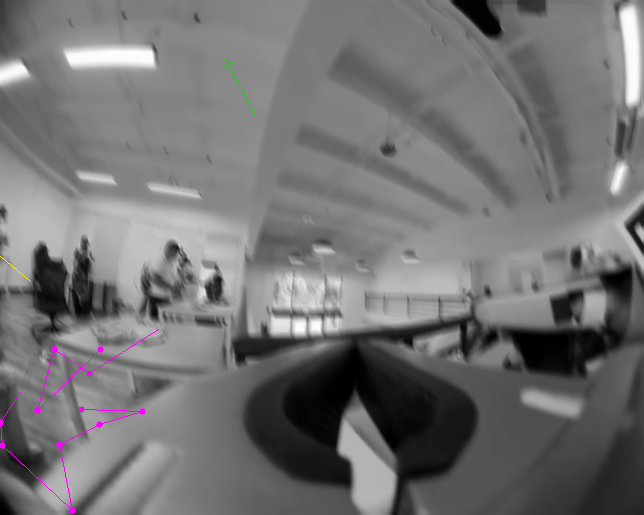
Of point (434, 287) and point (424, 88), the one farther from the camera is point (434, 287).
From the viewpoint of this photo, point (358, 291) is 7.86 m away.
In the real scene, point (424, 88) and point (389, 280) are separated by 6.69 m, point to point.
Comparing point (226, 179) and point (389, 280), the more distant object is point (389, 280).
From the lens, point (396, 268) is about 7.21 m away.
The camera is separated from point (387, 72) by 1.55 m.
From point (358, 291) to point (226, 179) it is 6.28 m.
